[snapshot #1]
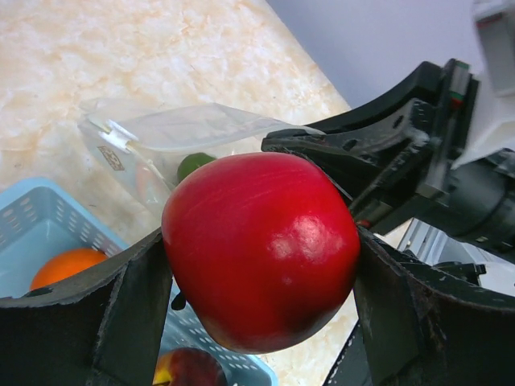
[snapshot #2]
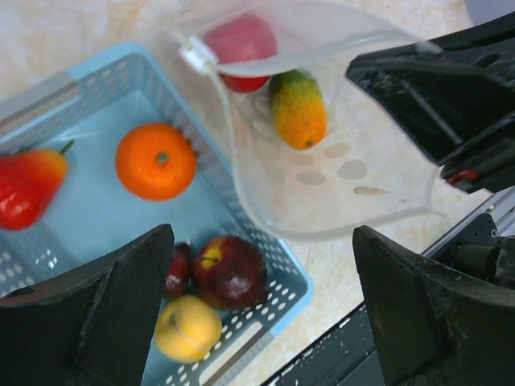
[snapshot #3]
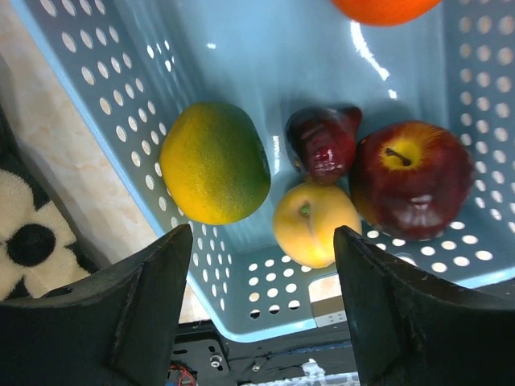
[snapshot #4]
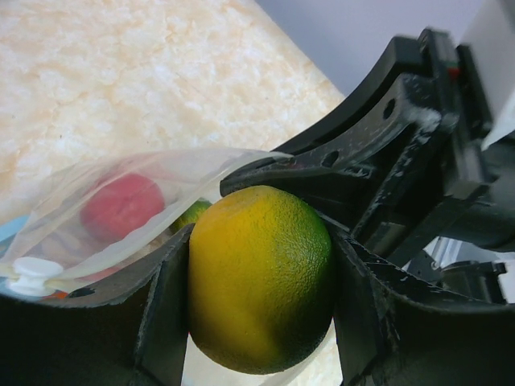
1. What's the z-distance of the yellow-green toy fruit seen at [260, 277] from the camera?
It's roughly 0.102 meters from the lens.
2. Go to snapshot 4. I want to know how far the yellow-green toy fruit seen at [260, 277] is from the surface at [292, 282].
The distance is about 0.011 meters.
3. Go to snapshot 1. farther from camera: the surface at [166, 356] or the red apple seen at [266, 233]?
I think the surface at [166, 356].
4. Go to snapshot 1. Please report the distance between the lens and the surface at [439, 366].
About 0.071 meters.
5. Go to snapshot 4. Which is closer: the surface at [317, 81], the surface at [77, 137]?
That would be the surface at [77, 137].
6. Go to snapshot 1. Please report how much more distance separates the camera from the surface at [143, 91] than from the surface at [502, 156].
About 0.267 meters further away.
